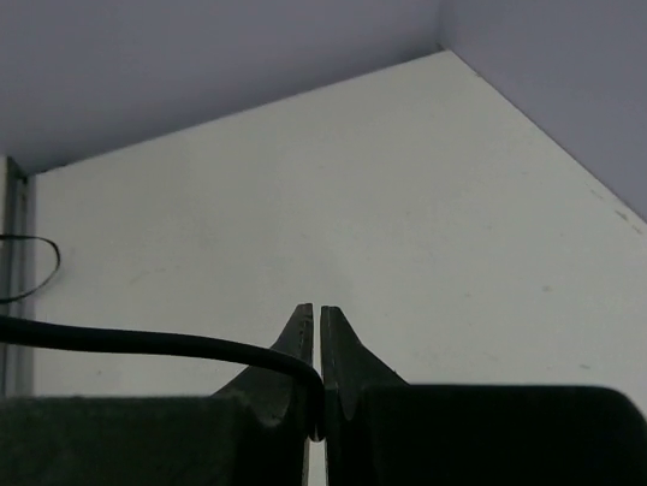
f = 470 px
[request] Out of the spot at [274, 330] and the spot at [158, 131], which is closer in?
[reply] spot at [274, 330]
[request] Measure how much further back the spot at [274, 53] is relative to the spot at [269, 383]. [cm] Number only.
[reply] 65.4
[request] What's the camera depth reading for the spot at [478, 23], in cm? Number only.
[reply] 72.5
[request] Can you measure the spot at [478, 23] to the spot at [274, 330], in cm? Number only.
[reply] 56.7
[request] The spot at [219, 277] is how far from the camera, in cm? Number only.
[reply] 54.7
